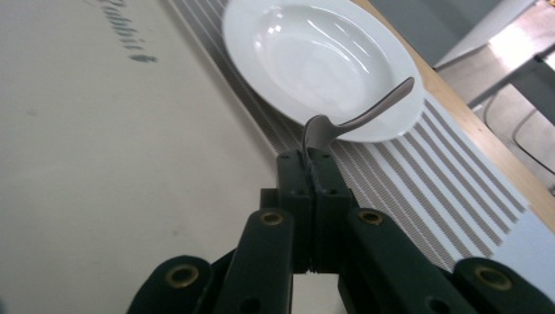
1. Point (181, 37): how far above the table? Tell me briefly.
It's 0.0 inches up.
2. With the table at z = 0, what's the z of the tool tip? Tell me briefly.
The drop is 3.9 inches.
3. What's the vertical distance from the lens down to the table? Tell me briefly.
The camera is at 7.5 inches.
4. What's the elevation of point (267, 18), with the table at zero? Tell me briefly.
It's 0.9 inches up.
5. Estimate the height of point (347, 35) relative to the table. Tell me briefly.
Its height is 0.8 inches.
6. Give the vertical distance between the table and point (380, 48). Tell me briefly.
Its height is 1.1 inches.
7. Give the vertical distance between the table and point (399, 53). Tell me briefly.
Its height is 1.2 inches.
